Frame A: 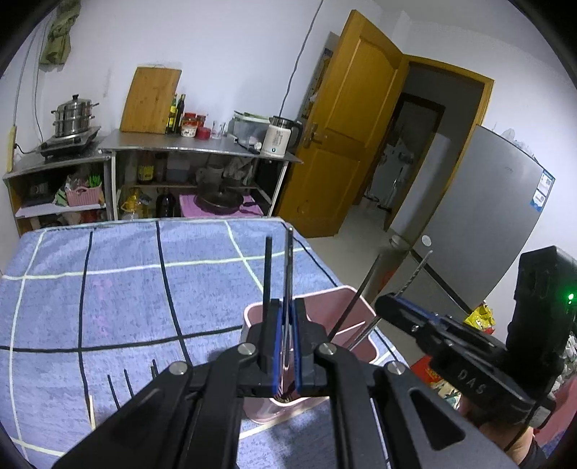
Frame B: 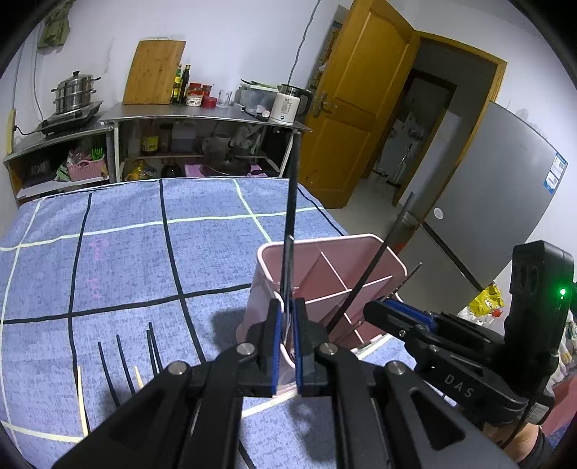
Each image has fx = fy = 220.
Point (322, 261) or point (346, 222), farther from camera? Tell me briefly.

I'd go with point (346, 222).

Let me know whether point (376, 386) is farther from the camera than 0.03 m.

yep

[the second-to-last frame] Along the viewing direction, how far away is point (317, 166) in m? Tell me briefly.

Somewhere near 1.55 m.

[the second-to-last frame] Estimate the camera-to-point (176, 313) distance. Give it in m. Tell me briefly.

Somewhere near 0.30 m.

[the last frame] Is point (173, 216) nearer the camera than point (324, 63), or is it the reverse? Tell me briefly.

Point (173, 216) is nearer the lens.

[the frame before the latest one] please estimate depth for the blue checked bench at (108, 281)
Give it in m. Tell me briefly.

Close to 0.29 m.

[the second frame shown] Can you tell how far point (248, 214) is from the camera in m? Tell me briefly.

It's roughly 0.43 m from the lens.

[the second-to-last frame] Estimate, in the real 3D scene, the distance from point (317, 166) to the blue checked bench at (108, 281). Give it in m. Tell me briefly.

Roughly 1.52 m in a straight line.

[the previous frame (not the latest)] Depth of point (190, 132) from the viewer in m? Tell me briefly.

1.15 m from the camera.

